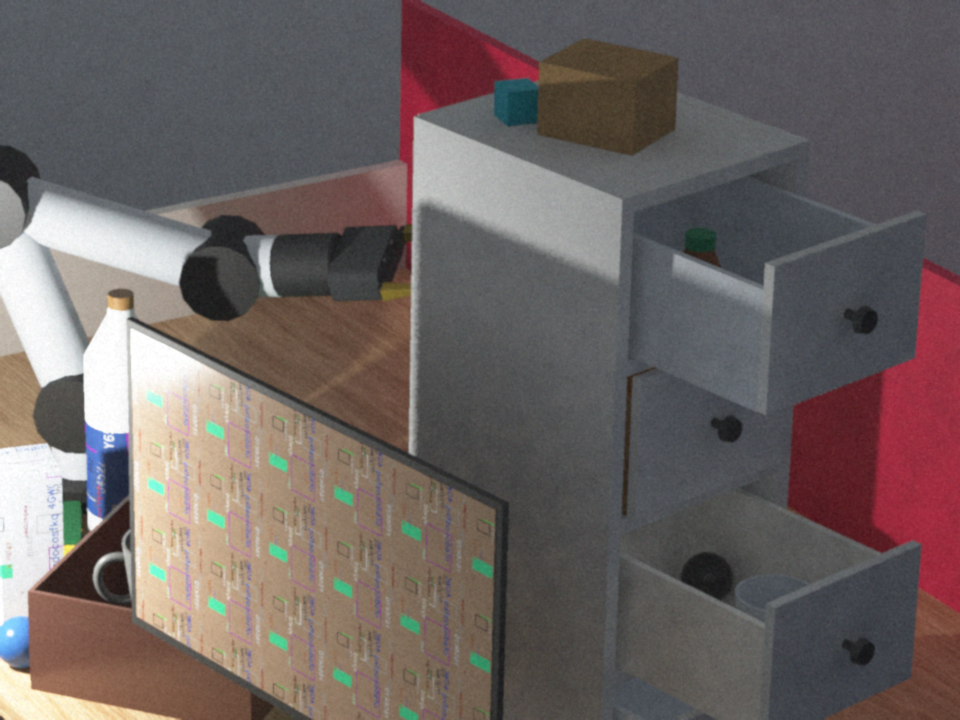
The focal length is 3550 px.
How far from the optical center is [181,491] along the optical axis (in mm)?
3621

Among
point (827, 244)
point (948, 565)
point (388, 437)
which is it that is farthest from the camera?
point (388, 437)

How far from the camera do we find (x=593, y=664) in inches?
138.92

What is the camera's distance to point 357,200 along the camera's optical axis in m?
4.910

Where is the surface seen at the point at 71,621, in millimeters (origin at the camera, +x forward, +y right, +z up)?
(3804, -438, -280)

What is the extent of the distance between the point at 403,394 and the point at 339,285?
472 mm

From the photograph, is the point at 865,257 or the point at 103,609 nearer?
the point at 865,257

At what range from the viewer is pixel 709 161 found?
3.420m

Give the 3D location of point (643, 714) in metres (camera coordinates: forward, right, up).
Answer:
(3.796, 0.175, -0.379)

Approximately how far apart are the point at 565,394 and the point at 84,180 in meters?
3.881

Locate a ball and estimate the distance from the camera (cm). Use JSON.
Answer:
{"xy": [15, 642], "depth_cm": 386.8}

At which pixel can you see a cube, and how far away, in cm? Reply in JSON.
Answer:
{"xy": [516, 101], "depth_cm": 349.0}

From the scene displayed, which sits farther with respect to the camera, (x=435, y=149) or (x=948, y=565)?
(x=948, y=565)

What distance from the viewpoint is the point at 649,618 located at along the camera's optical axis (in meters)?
3.487

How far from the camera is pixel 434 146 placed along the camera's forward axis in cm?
350.6

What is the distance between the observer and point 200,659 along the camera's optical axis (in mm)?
3676

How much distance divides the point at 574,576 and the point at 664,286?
1.115ft

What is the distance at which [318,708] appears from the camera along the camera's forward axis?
3.539 metres

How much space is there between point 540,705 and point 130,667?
0.476m
